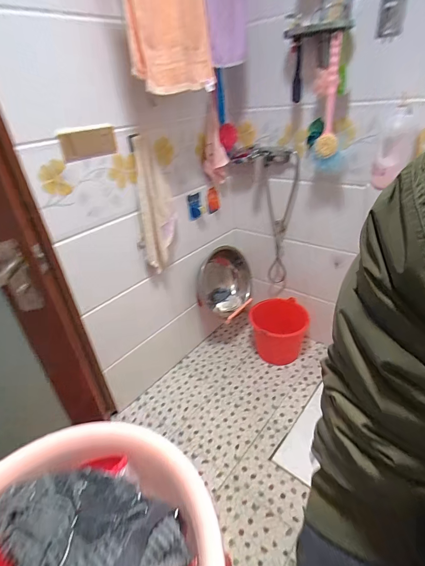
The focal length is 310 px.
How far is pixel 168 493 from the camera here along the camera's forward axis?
369 millimetres

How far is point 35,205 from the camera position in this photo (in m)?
0.935

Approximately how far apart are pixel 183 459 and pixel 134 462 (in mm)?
64

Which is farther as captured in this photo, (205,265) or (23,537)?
(205,265)

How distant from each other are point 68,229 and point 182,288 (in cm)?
71.8

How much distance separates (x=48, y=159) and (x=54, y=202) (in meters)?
0.131

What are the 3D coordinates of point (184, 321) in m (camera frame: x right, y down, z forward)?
(-0.200, 0.276, 2.243)

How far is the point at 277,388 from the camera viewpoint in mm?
1528

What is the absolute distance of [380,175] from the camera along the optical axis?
1110 millimetres

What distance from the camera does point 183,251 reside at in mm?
1536

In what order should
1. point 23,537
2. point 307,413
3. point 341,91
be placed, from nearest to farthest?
point 23,537 → point 341,91 → point 307,413

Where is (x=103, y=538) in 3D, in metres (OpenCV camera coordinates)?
(-0.111, 0.261, 0.315)

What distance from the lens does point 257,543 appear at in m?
1.018

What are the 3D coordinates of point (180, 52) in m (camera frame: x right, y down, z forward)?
(-0.101, -0.734, 0.983)

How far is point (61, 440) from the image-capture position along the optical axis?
0.404 m

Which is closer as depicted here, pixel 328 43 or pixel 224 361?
pixel 328 43

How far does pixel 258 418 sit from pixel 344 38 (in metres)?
1.495

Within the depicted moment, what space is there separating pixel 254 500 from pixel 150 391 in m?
0.682

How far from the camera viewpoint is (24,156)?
90.6 centimetres

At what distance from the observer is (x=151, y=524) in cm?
32.2

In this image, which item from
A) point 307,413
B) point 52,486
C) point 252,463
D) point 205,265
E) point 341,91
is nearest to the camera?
point 52,486

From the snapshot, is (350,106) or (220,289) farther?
(220,289)

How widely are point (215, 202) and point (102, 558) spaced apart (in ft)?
4.870
